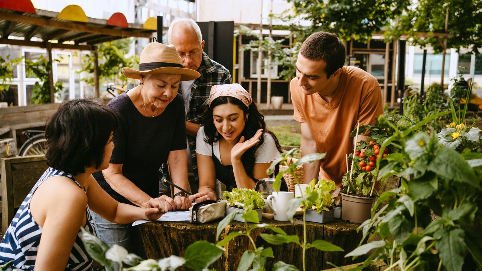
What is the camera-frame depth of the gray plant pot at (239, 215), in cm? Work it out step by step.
Edge pixels: (225, 212), (262, 216)
Real size across the line of sight ≈ 17.5 cm
Size in pixels = sqrt((262 - 225)^2 + (216 - 212)^2) = 37 px
Focal length ≈ 400 px
Distance from the camera = focal length * real size / size in pixels = 400 * 17.5 / 37 = 189.2 cm
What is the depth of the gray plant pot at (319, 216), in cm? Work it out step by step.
Edge pixels: (305, 216), (333, 216)
Real size across the line of sight ≈ 13.3 cm
Size in pixels = 333 - 305 = 28 px
Distance from the camera = focal length * real size / size in pixels = 400 * 13.3 / 28 = 190.0 cm
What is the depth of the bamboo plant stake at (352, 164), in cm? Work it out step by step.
Edge pixels: (358, 122), (347, 194)
Real size across the line of sight ≈ 34.2 cm
Size in pixels = sqrt((358 - 347)^2 + (194 - 122)^2) = 73 px
Distance from the camera = focal length * real size / size in pixels = 400 * 34.2 / 73 = 187.4 cm
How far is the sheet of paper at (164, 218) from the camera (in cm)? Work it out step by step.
Edge pixels: (132, 222), (190, 217)
Real size across the line of sight ≈ 29.1 cm
Size in pixels = sqrt((190 - 132)^2 + (222 - 217)^2) = 58 px
Distance from the camera = focal length * real size / size in pixels = 400 * 29.1 / 58 = 200.7 cm
